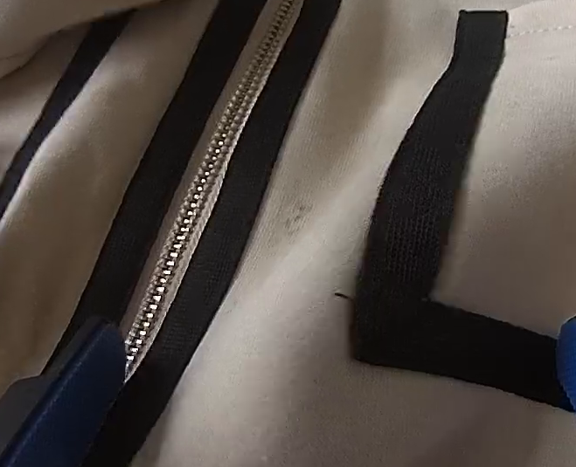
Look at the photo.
Locate a zip and estimate the distance from the camera (cm). Not visible? Then just say "unknown". -> [232, 119], 14 centimetres
